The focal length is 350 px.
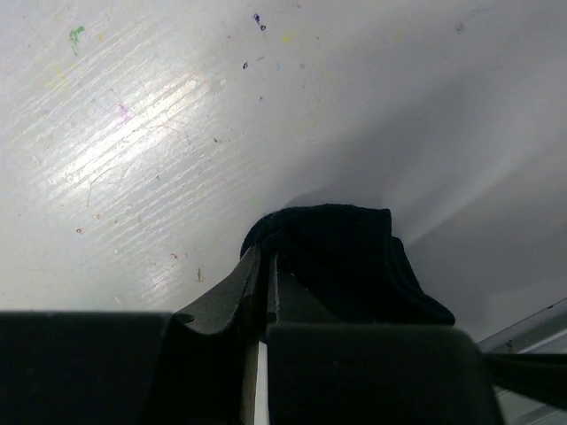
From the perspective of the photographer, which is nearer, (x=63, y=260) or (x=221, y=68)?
(x=221, y=68)

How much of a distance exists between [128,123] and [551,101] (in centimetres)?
17.2

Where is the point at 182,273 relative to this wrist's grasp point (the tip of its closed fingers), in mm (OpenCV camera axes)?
(-41, 10, 13)

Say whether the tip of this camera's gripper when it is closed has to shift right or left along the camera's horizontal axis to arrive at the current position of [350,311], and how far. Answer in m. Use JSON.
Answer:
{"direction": "right", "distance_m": 0.035}

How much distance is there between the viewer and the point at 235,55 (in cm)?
13.3

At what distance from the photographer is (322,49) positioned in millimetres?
132

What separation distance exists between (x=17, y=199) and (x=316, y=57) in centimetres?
14.1

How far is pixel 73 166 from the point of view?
0.478 feet

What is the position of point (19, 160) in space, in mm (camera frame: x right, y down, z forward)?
(-111, -23, 145)

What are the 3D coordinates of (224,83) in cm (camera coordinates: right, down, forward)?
(-2.3, -5.2, 13.6)

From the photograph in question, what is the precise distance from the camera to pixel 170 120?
0.460 feet

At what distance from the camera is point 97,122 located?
140 mm

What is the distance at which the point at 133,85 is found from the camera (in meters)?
0.136

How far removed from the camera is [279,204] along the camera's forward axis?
0.152 m

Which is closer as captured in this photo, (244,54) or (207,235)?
(244,54)

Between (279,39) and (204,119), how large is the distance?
4.2 cm

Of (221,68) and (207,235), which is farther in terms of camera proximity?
(207,235)

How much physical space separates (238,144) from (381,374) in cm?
12.4

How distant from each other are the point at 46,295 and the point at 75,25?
4.79 inches

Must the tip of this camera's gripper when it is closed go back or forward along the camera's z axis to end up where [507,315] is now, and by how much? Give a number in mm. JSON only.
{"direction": "forward", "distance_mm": 22}

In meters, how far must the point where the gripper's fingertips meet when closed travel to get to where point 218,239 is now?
0.025

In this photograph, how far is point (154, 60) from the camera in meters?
0.133

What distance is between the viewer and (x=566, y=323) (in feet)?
0.567

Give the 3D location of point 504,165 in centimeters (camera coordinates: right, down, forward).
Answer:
(9.5, -2.1, 14.7)

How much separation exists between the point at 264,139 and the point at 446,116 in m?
0.075
